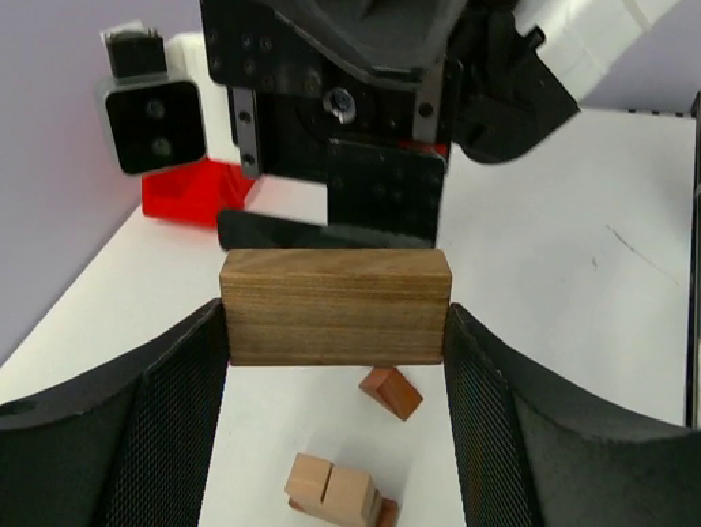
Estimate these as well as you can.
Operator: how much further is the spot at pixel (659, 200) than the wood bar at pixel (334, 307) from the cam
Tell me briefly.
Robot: About 0.465 m.
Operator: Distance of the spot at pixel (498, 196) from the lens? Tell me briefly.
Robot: 0.653 m, roughly.
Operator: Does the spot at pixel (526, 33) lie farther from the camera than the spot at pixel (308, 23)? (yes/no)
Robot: Yes.
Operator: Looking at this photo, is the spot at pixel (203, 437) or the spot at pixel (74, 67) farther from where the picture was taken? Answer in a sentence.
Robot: The spot at pixel (74, 67) is deeper.
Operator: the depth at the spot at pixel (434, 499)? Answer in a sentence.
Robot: It's about 0.451 m away.
